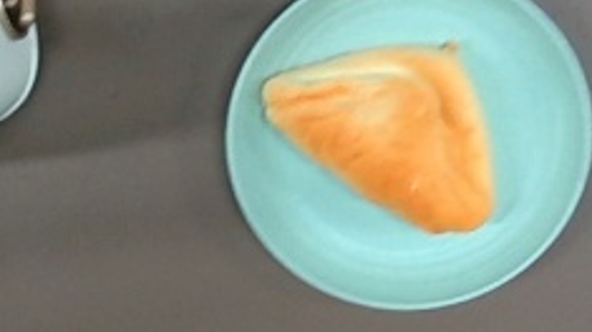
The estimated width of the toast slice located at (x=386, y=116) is 10.2 cm.
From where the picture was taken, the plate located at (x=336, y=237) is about 57.6 cm away.
